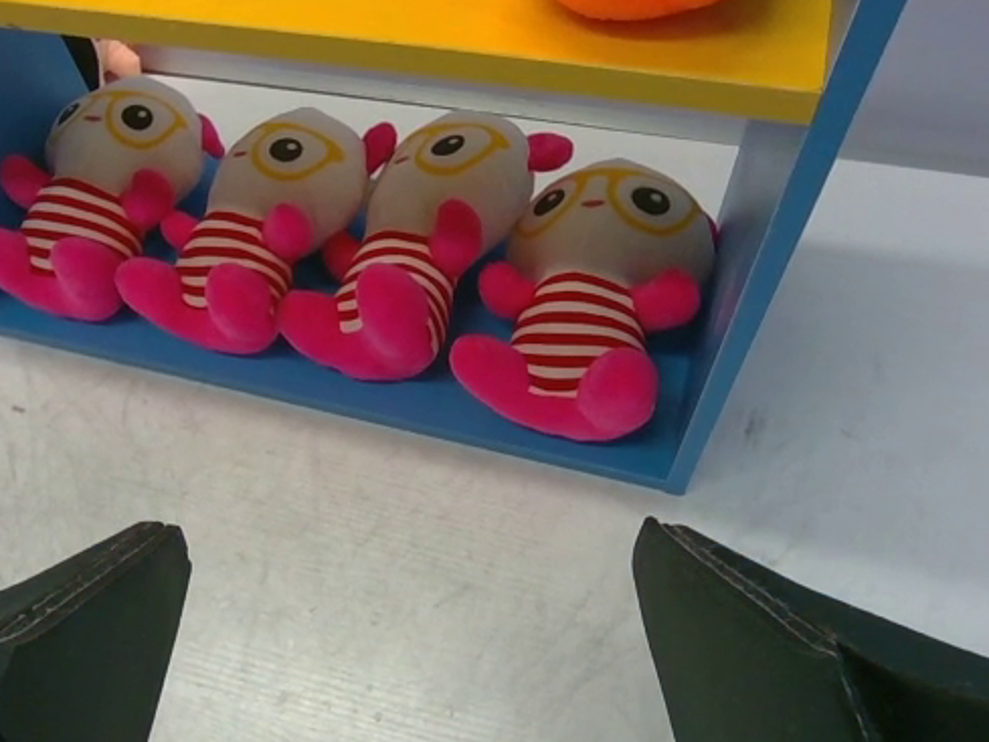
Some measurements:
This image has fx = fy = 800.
How far should I advance the hand so its fingertips are level with the plush toy near 613,247 (mm)? Tell me briefly. It's 287 millimetres.
How far is the yellow board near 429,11 from me, looking through this camera (mm)? Tell me briefly. 272 millimetres or so.
Lateral offset, tool tip to the peach-headed toy near 290,182 (mm)? Tell me briefly. 72 millimetres to the left, more or less.
Side offset from my fingertips to the yellow board (mm)? Tell me briefly. 10 millimetres to the right, more or less.
Sideways adjustment for the plush toy near 613,247 (mm)? Tell me briefly. About 118 millimetres to the right, I think.
Report the depth value at the peach-headed toy near 290,182. I need it in mm. Tell me briefly. Close to 495 millimetres.
